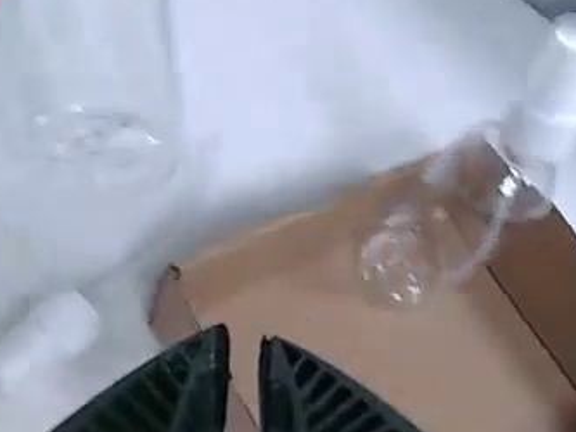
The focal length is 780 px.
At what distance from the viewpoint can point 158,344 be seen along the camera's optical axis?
29.0 cm

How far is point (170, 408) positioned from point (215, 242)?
211 millimetres

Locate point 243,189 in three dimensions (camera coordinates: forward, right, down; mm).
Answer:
(338, -19, -12)

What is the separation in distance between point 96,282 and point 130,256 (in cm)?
1.8

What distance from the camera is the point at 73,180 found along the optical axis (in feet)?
1.051

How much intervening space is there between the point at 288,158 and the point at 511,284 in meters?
0.114

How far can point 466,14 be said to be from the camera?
44.2 centimetres

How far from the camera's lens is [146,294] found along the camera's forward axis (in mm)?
300

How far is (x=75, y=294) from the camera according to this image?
0.961ft

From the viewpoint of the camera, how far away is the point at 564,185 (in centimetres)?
38.7

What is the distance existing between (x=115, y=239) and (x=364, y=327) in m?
0.106

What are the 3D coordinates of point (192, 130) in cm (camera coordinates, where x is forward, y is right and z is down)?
(35.0, -4.2, -3.8)

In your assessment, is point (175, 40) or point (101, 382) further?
point (175, 40)

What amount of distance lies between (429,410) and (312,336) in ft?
0.178

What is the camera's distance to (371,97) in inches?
15.27

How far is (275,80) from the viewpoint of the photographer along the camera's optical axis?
14.91 inches

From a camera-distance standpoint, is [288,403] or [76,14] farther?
[76,14]

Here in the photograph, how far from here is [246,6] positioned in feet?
1.324

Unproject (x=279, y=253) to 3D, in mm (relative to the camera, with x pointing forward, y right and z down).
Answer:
(306, -3, 15)

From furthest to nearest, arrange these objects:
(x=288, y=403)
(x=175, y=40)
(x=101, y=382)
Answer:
(x=175, y=40)
(x=101, y=382)
(x=288, y=403)

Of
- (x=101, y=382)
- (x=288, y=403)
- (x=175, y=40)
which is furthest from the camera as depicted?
(x=175, y=40)

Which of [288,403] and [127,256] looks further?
[127,256]

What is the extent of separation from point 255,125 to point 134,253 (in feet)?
0.291
